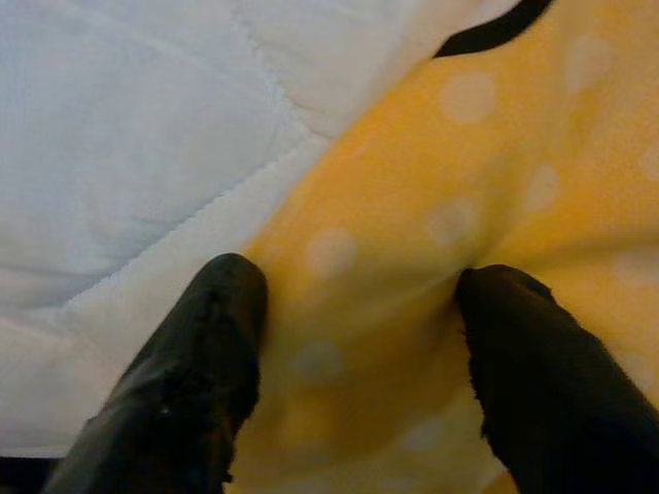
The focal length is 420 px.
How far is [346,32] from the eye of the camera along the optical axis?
9.1cm

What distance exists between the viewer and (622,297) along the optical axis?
0.095 m

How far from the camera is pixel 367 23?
0.090 m

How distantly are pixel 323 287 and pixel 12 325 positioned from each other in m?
0.083

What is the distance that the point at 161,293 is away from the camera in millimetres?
105

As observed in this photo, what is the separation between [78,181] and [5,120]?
2.0cm

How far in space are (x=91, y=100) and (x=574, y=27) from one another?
0.106 metres

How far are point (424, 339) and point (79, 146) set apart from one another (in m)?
0.091

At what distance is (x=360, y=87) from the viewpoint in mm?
92

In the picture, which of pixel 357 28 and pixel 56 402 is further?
pixel 56 402

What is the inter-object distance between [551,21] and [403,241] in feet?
0.182

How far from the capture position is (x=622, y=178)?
0.298 feet

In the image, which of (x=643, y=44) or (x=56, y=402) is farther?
(x=56, y=402)

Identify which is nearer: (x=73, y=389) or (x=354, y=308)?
(x=354, y=308)

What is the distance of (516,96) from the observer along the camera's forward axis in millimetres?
86

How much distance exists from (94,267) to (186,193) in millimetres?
30

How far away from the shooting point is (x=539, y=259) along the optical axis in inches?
3.79

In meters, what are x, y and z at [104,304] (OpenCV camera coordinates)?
(-0.058, 0.015, 0.106)

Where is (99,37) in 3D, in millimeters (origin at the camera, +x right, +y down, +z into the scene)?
(-52, -47, 93)

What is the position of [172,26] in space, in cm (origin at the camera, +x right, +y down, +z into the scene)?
(-3.6, -4.9, 9.3)

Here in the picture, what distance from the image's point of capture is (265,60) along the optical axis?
9.3 cm
